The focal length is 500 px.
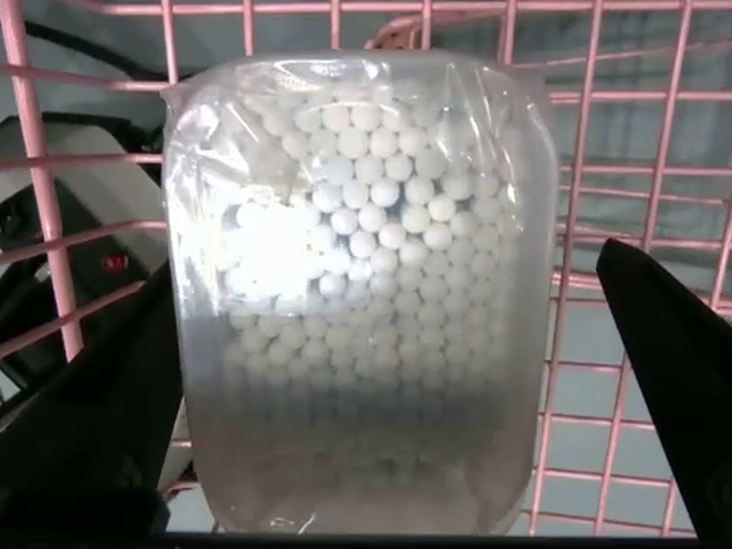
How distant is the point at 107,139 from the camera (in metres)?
0.574

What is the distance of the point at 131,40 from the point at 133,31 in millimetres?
13

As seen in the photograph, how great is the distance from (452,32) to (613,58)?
0.661 ft

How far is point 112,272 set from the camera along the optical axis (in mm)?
632

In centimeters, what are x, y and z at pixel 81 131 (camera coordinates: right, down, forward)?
(-32.7, -16.3, 57.2)

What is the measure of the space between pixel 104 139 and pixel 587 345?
2.305 feet

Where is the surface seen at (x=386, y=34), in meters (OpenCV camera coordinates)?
(0.022, -0.275, 0.577)

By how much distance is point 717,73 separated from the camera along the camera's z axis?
627mm

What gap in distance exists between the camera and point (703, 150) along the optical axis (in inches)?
26.08

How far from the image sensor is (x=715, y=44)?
2.018 ft

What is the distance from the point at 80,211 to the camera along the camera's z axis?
2.070ft

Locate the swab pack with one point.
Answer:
(360,229)

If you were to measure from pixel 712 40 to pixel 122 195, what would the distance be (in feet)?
2.419

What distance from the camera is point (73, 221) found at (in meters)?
0.639

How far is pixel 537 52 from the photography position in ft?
2.078
